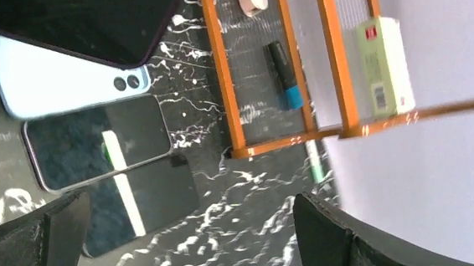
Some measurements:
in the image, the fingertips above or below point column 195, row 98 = Below.
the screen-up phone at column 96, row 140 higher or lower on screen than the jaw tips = Higher.
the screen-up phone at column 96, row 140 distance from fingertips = 23.7 centimeters.
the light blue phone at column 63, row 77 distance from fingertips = 25.4 centimeters.
